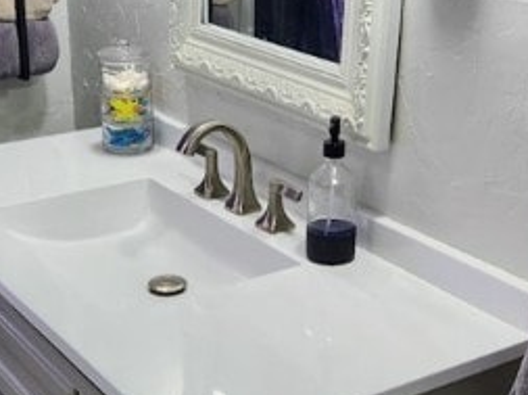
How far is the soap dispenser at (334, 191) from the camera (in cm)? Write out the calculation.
Opposite edges: (331, 117), (330, 267)
True span ≈ 21.6 cm
Span in pixels = √((331 − 330)² + (267 − 117)²) = 150 px
Focal length ≈ 1130 px
Distance = focal length × true span ÷ span in pixels = 1130 × 21.6 ÷ 150 = 162.7 cm
